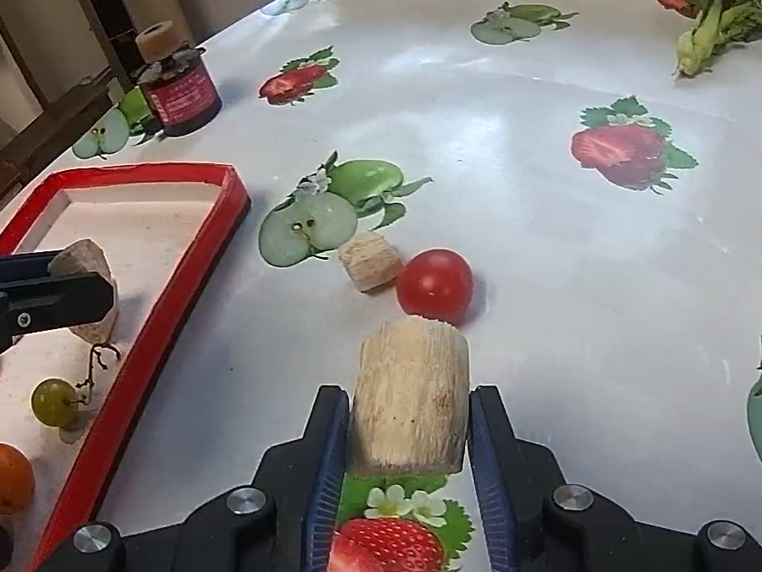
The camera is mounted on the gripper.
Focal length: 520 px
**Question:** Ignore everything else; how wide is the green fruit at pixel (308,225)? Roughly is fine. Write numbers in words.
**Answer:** six centimetres

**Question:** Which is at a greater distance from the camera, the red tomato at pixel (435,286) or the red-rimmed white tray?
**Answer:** the red-rimmed white tray

